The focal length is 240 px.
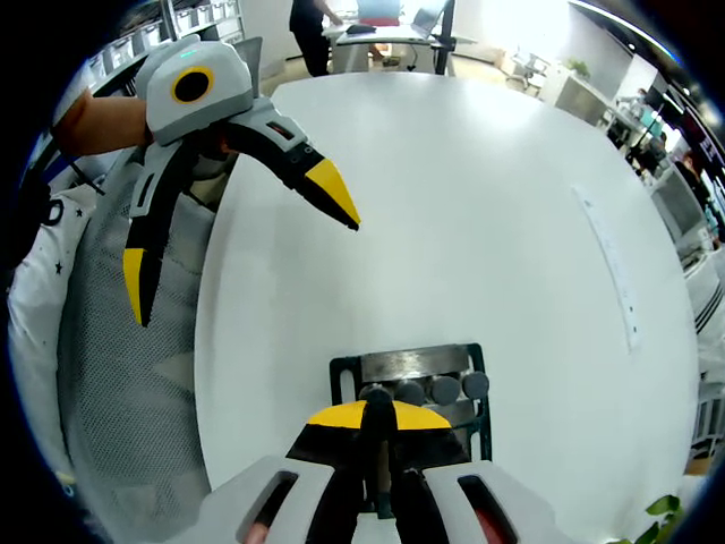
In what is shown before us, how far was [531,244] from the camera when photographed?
24.9 centimetres

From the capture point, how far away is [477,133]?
1.088 feet

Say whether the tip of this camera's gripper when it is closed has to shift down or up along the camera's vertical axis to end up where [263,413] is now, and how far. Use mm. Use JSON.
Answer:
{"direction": "down", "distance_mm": 55}

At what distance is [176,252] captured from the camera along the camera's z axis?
0.735ft

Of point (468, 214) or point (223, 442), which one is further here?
point (468, 214)

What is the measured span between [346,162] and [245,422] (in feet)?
1.082

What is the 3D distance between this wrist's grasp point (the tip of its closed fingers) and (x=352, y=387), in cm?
7.7

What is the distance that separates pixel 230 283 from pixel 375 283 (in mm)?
159

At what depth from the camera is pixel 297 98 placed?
15.25 inches

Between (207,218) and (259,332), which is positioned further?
(207,218)

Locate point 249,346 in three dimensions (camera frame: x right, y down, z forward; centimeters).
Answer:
(-12.0, 5.7, 20.9)

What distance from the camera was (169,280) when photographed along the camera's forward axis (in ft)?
0.702

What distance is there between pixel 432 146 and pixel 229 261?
31.9 centimetres

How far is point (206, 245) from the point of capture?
0.261m

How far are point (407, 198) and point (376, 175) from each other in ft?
0.179

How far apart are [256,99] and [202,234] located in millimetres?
204

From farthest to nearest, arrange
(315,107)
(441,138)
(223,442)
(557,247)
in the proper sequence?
(315,107) > (441,138) > (557,247) > (223,442)

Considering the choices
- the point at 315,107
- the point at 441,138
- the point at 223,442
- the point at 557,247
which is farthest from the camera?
the point at 315,107

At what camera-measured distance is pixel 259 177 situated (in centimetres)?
28.9

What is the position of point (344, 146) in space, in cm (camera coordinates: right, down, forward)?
(-4.0, -20.5, 30.7)

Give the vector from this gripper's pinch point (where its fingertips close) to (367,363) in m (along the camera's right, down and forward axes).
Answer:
(-0.007, -0.009, 0.038)

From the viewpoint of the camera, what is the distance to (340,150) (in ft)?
1.000

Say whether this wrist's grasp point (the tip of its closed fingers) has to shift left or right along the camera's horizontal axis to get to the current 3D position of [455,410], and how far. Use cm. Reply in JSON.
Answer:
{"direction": "right", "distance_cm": 5.5}

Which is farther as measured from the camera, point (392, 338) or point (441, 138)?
point (441, 138)

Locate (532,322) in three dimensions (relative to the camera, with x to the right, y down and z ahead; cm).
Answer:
(17.1, 3.7, 21.5)

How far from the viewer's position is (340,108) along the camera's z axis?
0.357 metres

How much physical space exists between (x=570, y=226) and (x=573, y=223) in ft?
0.044
